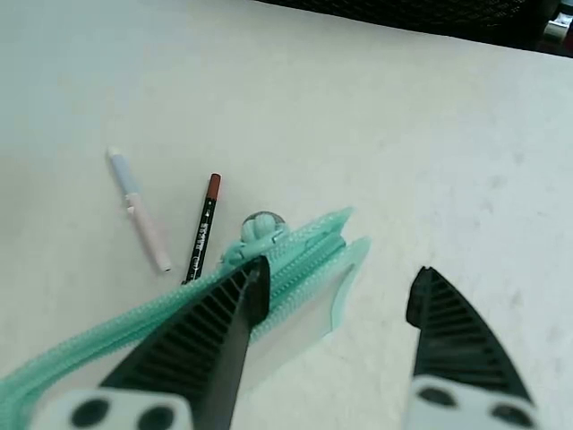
distance camera to the pale pen-like stick seen at (139, 210) (mm) = 315
camera depth of the red-brown pen seen at (201, 228) (mm) = 305
lens-to-point at (254, 170) distance (mm) = 319
the point at (349, 27) camera distance (mm) = 345
the point at (80, 84) depth (mm) = 345
nearest to cam (the point at (403, 380)|the point at (140, 159)) = point at (403, 380)
